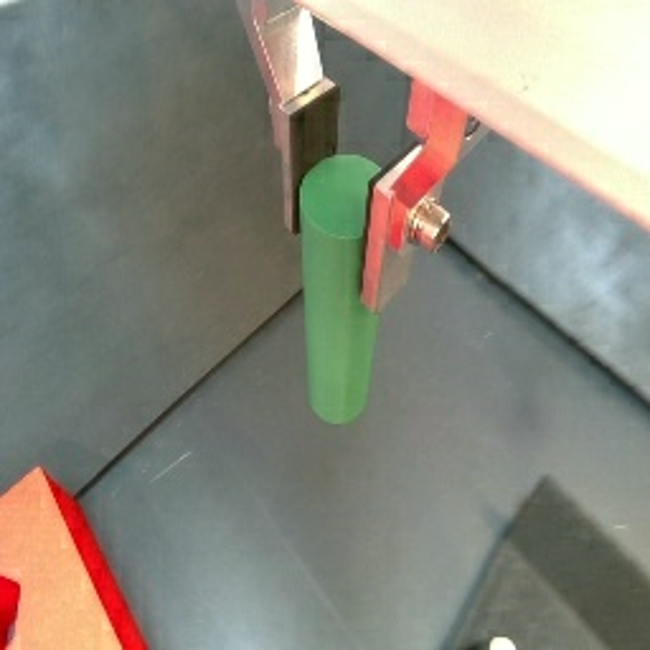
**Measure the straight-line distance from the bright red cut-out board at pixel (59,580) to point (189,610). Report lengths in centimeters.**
~7.3 cm

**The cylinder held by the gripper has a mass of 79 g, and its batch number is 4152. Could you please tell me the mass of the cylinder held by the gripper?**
The cylinder held by the gripper has a mass of 79 g.

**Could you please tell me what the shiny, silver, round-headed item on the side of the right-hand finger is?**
A metal screw or bolt

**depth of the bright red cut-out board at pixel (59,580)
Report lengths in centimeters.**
It's 19.5 cm away.

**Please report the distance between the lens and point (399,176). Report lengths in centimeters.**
Roughly 11.1 cm from the viewpoint.

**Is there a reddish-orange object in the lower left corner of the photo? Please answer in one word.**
Yes

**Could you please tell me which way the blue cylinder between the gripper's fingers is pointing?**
The cylinder between the fingers is green rather than blue, and it is pointing downward.

